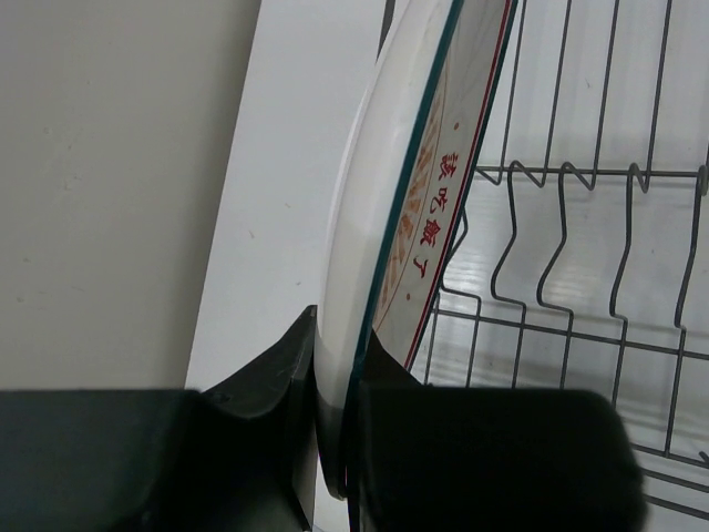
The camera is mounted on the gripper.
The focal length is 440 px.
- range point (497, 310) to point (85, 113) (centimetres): 35.5
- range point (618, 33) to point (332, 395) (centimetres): 35.8
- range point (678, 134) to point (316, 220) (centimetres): 27.9
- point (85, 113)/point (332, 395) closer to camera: point (332, 395)
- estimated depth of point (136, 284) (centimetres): 40.8
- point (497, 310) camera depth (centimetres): 32.4
